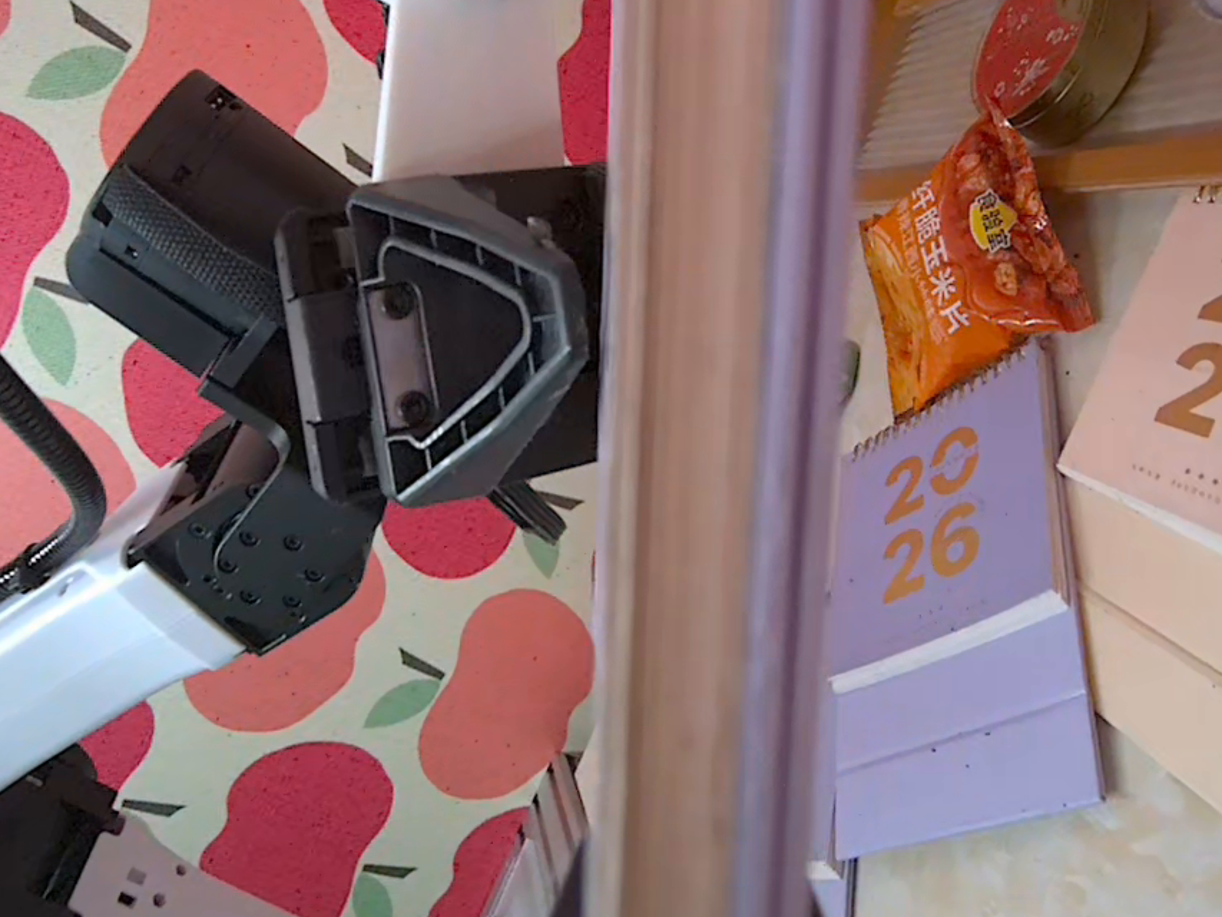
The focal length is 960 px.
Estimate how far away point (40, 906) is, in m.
0.392
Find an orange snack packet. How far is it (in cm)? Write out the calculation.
Pixel: (966, 254)
Endpoints: (875, 293), (1051, 220)
Size in the image = √((1051 - 875)² + (293 - 220)²) = 191 px
Actual size ≈ 11.1 cm
Depth = focal length × actual size / size in the image = 960 × 11.1 / 191 = 55.8 cm
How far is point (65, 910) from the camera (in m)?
0.401
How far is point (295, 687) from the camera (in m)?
0.816
